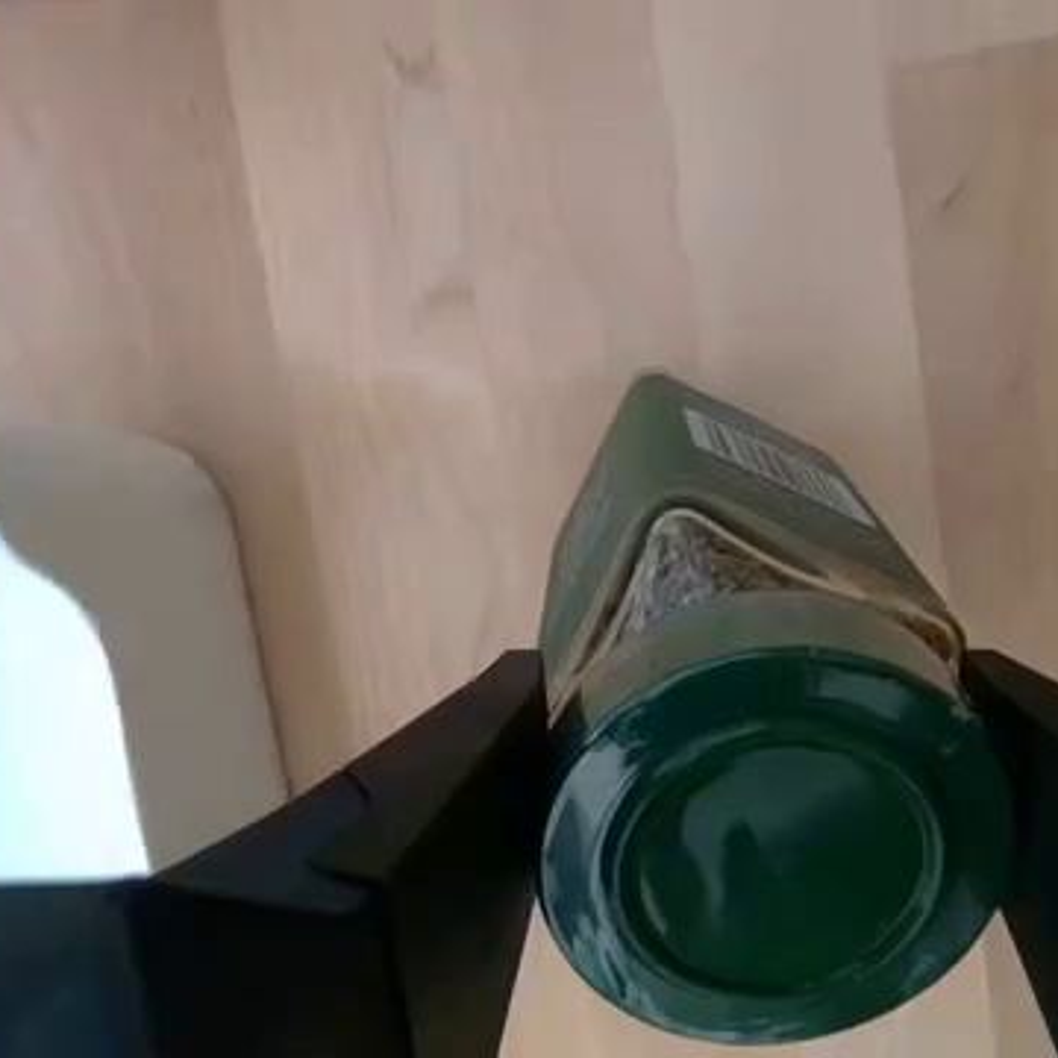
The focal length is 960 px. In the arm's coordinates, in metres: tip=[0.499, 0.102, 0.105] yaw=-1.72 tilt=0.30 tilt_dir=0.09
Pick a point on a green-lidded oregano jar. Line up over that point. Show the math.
Green-lidded oregano jar: at (768, 747)
Going straight down, the gripper lands at: (759, 705)
Gap right in the picture: about 0.001 m
Gap up in the picture: about 0.003 m
Picture right, in the arm's axes = (cos(yaw), sin(yaw)) = (cos(-1.72), sin(-1.72)) = (-0.149, -0.989)
Picture up, in the arm's axes = (-sin(yaw), cos(yaw)) = (0.989, -0.149)
Move = gap right * picture right + gap up * picture up = 0.001 * (-0.149, -0.989) + 0.003 * (0.989, -0.149) = (0.003, -0.001) m
Target = tip + move = (0.499, 0.102) + (0.003, -0.001) = (0.502, 0.101) m
Distance to move = sqrt(0.003^2 + (-0.001)^2) = 0.003 m
Lined up to begin with (within 0.02 m)? 0.003 < 0.02, so yes
